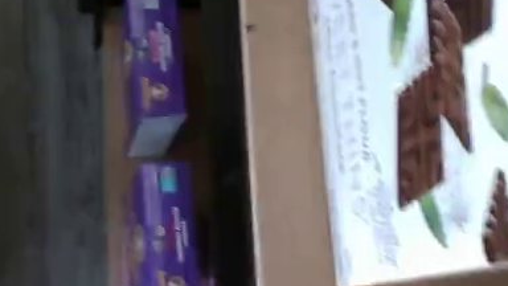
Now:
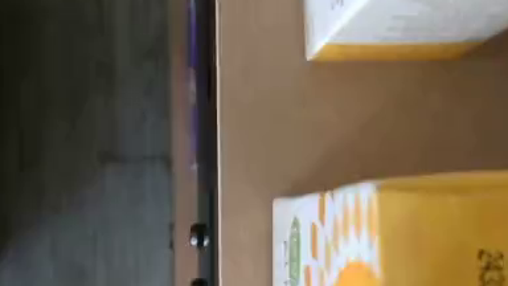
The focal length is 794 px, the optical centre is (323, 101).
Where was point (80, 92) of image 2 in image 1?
[10, 244]
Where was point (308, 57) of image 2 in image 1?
out of view
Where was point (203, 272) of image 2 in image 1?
out of view
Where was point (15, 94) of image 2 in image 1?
out of view
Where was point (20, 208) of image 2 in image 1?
out of view
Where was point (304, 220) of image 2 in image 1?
out of view
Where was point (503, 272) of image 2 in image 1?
out of view
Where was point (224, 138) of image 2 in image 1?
out of view
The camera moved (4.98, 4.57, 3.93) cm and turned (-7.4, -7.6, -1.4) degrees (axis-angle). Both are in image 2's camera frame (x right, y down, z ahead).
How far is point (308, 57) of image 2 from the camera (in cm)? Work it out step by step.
Match in image 1: out of view, so can't triangulate
Estimated depth ~ 26.1 cm
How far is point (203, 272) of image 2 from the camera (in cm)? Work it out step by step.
Match in image 1: out of view, so can't triangulate
Estimated depth ~ 30.1 cm
